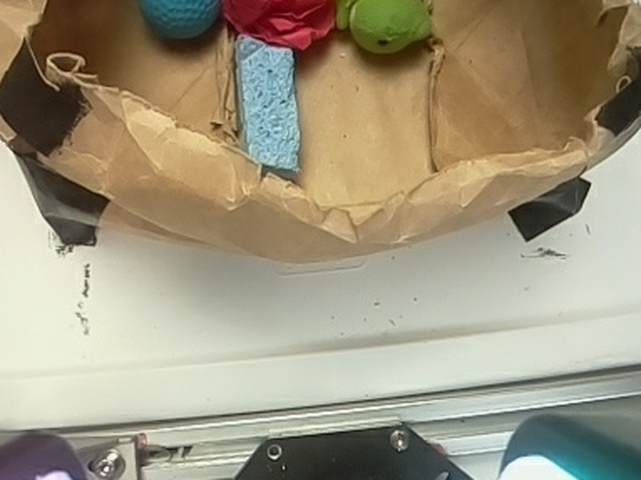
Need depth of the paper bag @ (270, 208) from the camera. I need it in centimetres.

15.9

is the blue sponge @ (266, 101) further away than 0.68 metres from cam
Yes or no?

no

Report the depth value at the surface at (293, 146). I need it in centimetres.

26.8

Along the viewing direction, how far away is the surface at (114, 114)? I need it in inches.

6.4

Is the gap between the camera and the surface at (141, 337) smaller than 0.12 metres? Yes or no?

no

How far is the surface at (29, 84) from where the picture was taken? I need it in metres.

0.162

